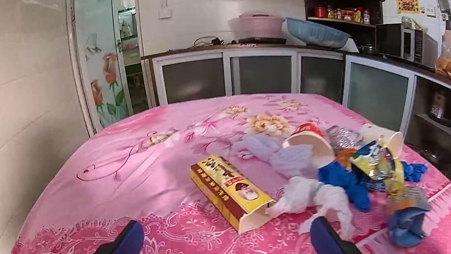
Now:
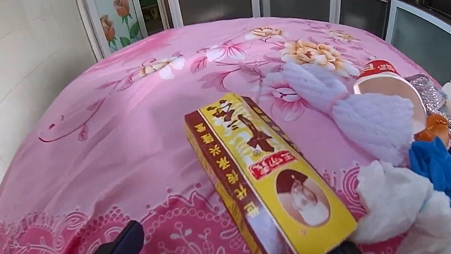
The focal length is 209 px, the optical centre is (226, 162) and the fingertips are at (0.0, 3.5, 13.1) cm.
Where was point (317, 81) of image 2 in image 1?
[261, 144]
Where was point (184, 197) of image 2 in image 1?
[192, 206]
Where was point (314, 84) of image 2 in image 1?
[259, 146]
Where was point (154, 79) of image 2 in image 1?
[161, 146]
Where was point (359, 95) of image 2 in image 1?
[284, 148]
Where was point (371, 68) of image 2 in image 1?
[297, 130]
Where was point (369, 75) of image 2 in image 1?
[293, 135]
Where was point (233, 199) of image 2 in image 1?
[217, 197]
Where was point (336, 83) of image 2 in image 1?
[272, 144]
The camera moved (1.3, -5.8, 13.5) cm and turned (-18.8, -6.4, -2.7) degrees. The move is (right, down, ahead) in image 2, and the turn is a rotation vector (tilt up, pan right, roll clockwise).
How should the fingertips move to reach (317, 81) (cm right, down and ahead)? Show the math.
Same point in image 1: (261, 144)
Lens distortion: too large to triangulate
Depth: about 17.3 cm
Right of the camera: about 8.6 cm
Down from the camera: about -7.7 cm
From the fingertips = (right, down, depth) - fingertips = (8.6, -7.7, 17.3) - (0.0, 3.5, 13.1) = (8.6, -11.2, 4.2) cm
Between the fingers? no
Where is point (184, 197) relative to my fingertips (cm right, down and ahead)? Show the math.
Same point in image 1: (192, 206)
Lens distortion: small
With the camera's turn undone = (192, 206) rotated by (18.8, 6.4, 2.7) degrees = (216, 135)
Shift in y = 135 - 197 = -62 px
Pixels from centre = 135 - 162 = -27 px
Depth = (focal length * move down - pixels from centre * move ahead) / shift = (209 * (-5.8) - (-27) * 13.5) / (-62) = (-1212.2 - (-364.5)) / (-62) = -847.7 / (-62) = 13.7 cm
Right of the camera = (x - centre x) * depth / focal length = (184 - 226) * 13.7 / 209 = -2.8 cm
Down from the camera = (y - centre y) * depth / focal length = (197 - 162) * 13.7 / 209 = 2.3 cm
From the fingertips = (right, down, depth) - fingertips = (-2.8, 2.3, 13.7) - (0.0, 3.5, 13.1) = (-2.8, -1.2, 0.6) cm
Between the fingers? maybe
